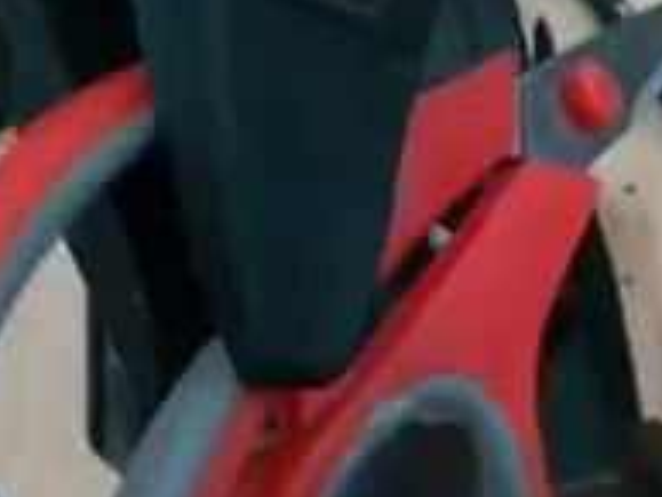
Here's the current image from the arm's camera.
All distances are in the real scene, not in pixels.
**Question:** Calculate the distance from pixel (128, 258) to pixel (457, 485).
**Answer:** 3.7 cm

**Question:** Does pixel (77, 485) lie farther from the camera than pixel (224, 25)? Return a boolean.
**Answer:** true

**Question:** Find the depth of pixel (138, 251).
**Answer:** 10.4 cm

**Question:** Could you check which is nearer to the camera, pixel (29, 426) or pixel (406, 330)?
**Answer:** pixel (406, 330)

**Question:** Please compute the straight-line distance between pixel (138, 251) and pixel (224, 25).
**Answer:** 2.2 cm

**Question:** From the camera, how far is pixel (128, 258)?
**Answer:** 10.4 cm

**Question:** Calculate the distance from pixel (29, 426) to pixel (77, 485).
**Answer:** 2.2 cm

